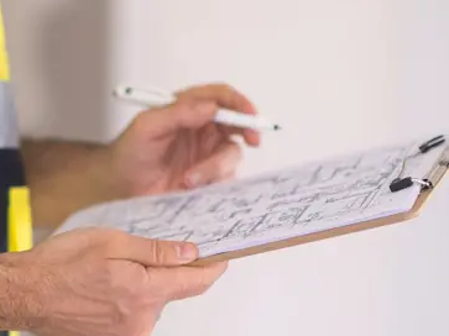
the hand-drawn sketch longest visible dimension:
26.2 centimeters
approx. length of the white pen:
14.3 centimeters
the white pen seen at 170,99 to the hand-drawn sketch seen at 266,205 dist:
21.4 centimeters
